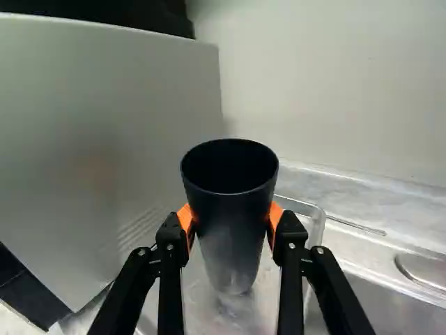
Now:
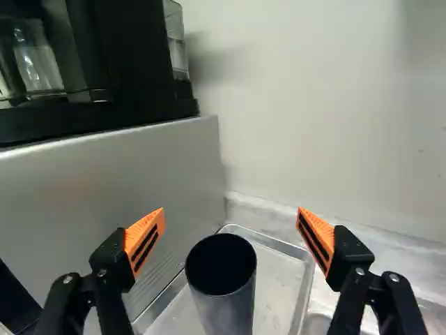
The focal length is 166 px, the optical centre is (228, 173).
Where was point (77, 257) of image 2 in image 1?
[39, 180]
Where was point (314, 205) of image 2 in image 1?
[326, 158]
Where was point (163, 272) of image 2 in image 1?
[157, 222]
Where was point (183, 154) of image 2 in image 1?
[176, 82]
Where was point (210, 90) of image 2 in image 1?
[209, 22]
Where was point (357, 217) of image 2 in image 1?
[376, 168]
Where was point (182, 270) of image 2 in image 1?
hidden
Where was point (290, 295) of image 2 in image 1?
hidden
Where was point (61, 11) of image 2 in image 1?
out of view
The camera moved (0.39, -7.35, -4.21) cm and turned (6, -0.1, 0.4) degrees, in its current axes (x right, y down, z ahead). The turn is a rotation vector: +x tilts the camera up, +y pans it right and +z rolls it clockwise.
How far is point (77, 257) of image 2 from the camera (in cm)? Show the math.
Match in image 1: (39, 180)
Lens distortion: too large to triangulate
Estimated depth ~ 18.5 cm
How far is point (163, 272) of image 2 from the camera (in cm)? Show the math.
Match in image 1: (157, 222)
Lens distortion: small
Corrected for the turn = (157, 222) rotated by (-6, 0.1, -0.4) degrees = (155, 242)
Disparity in y = 242 - 272 = -30 px
Pixels from centre = 242 - 173 = 69 px
Depth = (focal length * move down - pixels from centre * move ahead) / disparity = (166 * (-7.35) - 69 * (-4.21)) / (-30) = (-1220.1 - (-290.49)) / (-30) = -929.61 / (-30) = 31.0 cm
